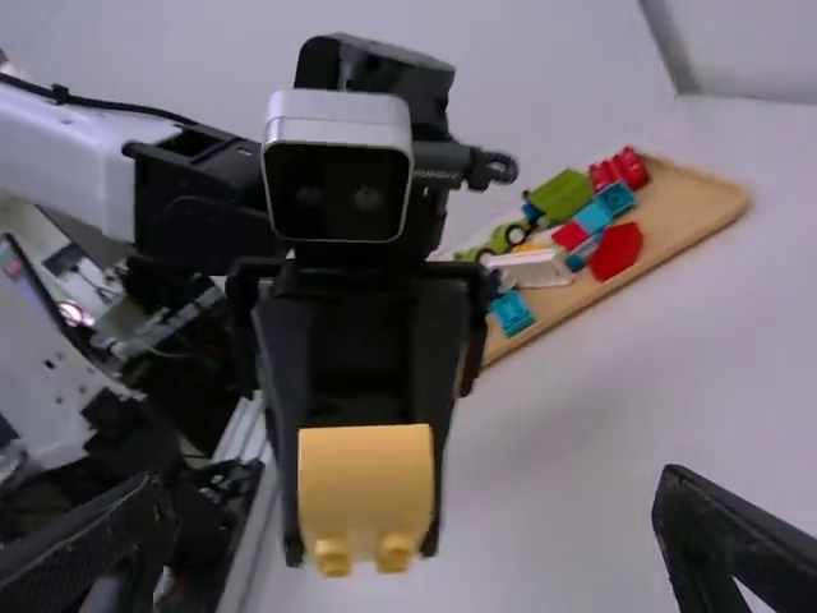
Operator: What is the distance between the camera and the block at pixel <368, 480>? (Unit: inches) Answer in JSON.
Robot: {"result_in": 4.6}
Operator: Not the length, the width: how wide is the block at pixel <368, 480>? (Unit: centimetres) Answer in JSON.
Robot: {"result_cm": 3.2}
